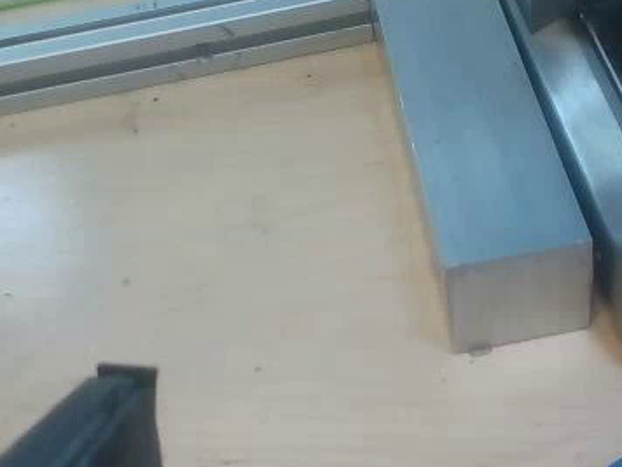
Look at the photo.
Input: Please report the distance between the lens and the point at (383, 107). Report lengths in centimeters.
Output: Around 46.8 centimeters.
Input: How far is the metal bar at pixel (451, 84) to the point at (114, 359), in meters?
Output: Around 0.164 meters.
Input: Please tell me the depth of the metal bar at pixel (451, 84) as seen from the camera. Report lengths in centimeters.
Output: Around 40.1 centimeters.
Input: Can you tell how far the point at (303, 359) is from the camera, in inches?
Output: Around 15.4 inches.
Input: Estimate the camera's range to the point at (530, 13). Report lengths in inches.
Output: Around 16.1 inches.
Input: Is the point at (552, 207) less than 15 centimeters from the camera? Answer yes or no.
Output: No.
